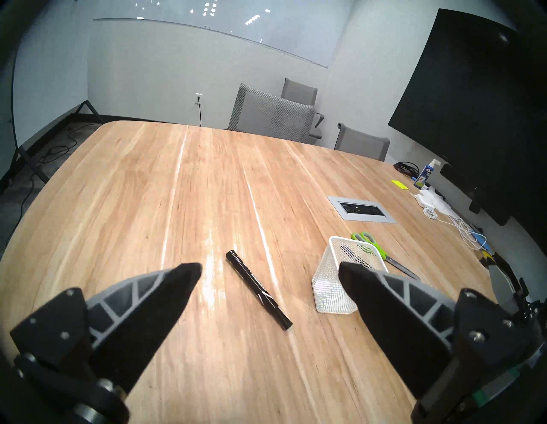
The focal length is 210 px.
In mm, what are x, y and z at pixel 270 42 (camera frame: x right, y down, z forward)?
(-23, -1857, 2079)

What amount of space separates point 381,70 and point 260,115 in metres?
1.351

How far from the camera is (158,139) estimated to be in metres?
0.671

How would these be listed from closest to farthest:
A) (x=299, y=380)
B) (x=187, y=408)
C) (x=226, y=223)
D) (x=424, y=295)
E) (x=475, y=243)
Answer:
(x=424, y=295) → (x=187, y=408) → (x=299, y=380) → (x=226, y=223) → (x=475, y=243)

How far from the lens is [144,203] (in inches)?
16.91

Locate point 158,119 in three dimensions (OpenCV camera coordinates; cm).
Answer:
(-135.3, -108.9, 231.2)

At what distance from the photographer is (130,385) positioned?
5.4cm

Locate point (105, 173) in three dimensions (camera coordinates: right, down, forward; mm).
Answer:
(-414, -91, 464)

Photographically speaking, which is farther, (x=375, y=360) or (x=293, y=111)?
(x=293, y=111)

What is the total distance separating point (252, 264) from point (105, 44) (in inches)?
109.93

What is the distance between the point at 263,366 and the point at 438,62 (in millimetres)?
1732

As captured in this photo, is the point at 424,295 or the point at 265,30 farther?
the point at 265,30

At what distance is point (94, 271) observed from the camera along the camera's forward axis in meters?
0.284

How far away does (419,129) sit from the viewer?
120.7 cm

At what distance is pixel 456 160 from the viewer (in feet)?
3.237

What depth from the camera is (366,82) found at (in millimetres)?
1823

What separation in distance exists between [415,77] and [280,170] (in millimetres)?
1281

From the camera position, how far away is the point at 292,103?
3.678ft

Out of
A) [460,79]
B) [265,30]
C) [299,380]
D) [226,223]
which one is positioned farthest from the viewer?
[265,30]

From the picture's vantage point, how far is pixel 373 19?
166.7 centimetres

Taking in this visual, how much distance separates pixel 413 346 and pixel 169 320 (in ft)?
0.298

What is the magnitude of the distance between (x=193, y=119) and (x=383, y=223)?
2.481 metres

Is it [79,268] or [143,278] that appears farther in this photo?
[79,268]
